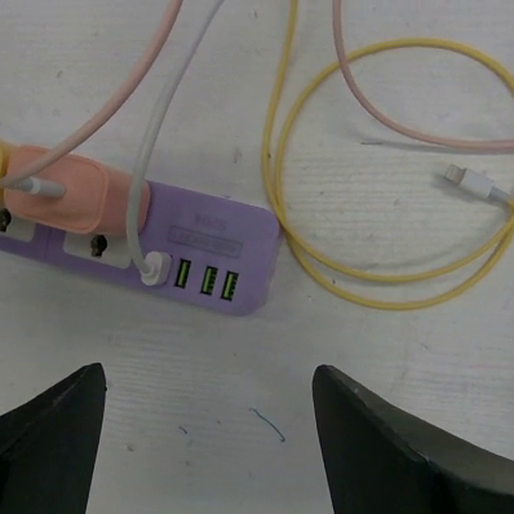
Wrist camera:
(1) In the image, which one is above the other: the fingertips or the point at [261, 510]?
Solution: The fingertips
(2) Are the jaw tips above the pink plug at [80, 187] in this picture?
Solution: No
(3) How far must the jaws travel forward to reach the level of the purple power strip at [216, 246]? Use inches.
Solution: 3.3
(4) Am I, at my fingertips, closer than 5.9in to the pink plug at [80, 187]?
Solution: Yes
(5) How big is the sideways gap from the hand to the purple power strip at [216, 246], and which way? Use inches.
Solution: right by 0.1
